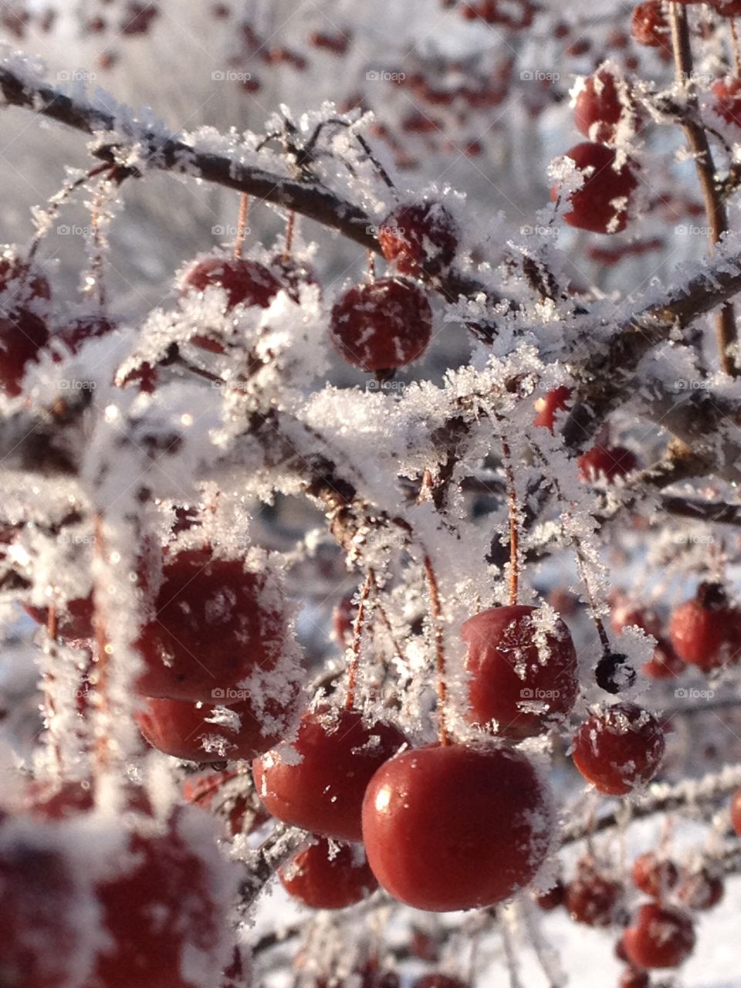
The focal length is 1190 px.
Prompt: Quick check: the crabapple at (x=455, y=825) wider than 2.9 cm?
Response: No

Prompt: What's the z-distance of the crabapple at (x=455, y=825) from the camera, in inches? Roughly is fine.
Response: 4 in

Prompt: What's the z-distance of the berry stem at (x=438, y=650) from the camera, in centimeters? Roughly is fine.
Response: 10 cm

